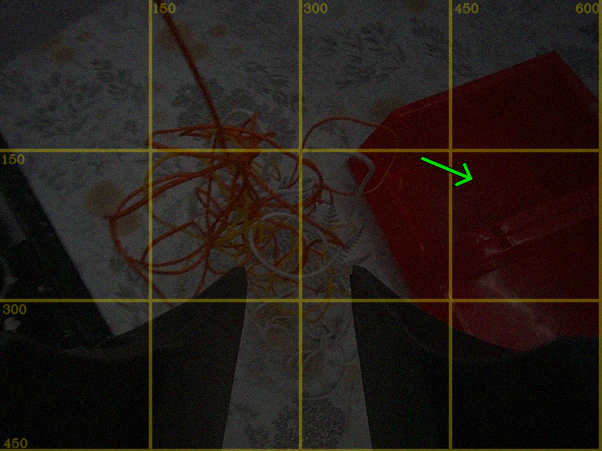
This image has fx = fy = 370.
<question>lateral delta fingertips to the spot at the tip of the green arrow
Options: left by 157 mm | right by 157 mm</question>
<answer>right by 157 mm</answer>
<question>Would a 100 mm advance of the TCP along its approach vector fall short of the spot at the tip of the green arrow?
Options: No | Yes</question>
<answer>Yes</answer>
